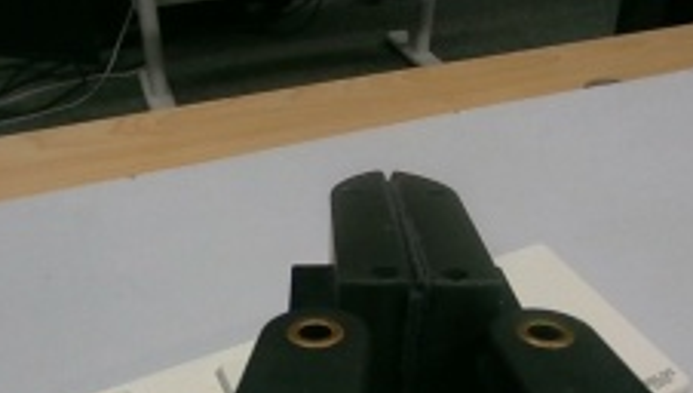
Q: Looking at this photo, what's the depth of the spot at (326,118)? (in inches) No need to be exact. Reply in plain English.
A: It's about 18 inches away.
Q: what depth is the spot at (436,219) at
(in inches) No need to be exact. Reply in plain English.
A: Maybe 4 inches.
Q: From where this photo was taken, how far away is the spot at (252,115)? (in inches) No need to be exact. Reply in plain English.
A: 18 inches.
